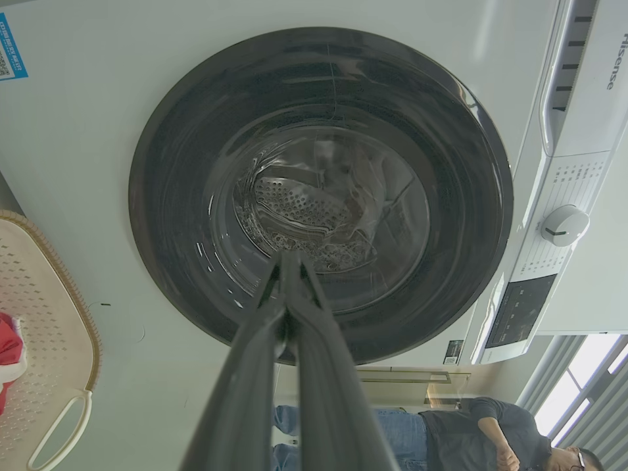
Operator: Tell me the distance from the viewpoint to the spot at (81,267).
[1] 738 millimetres
[2] 1233 millimetres
[3] 2058 millimetres
[4] 442 millimetres
Robot: [4] 442 millimetres
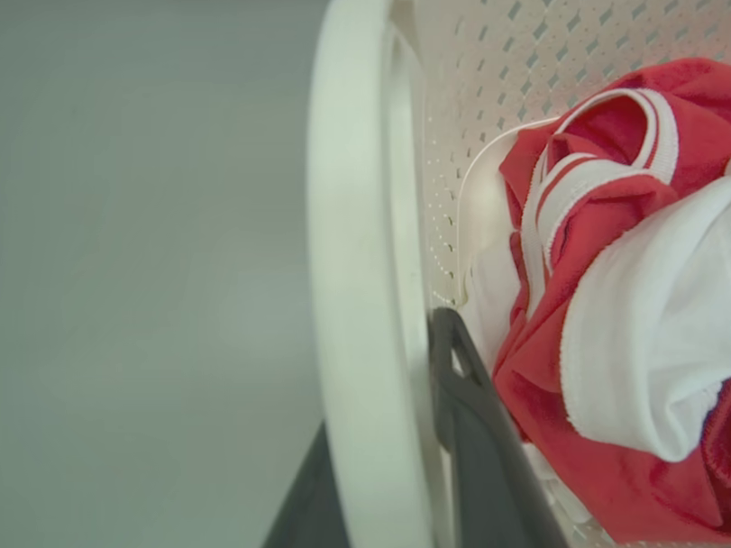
Operator: Tell me the distance from the viewpoint to the spot at (652,439).
[1] 109 millimetres
[2] 257 millimetres
[3] 168 millimetres
[4] 395 millimetres
Robot: [1] 109 millimetres
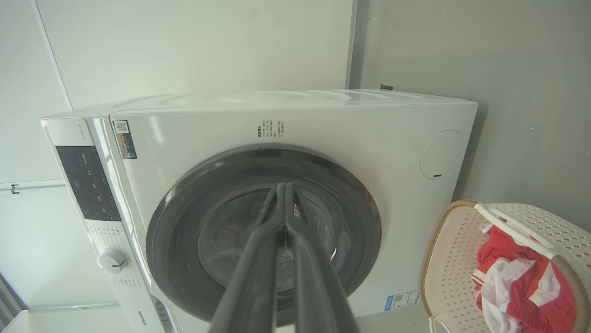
Operator: Tell me the distance from the viewpoint to the spot at (87,144).
[1] 1395 millimetres
[2] 744 millimetres
[3] 396 millimetres
Robot: [3] 396 millimetres
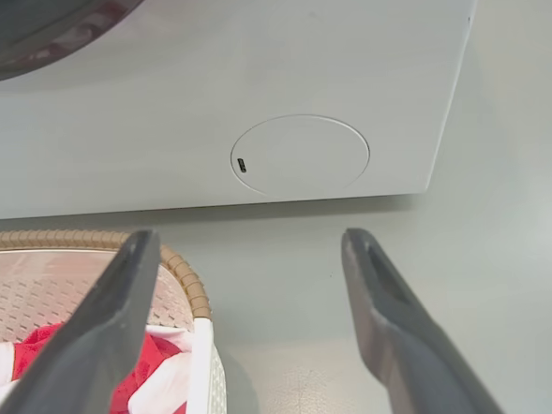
Operator: Tell me the distance from the viewpoint to the spot at (487,246).
[1] 202 millimetres
[2] 721 millimetres
[3] 1364 millimetres
[4] 381 millimetres
Robot: [4] 381 millimetres
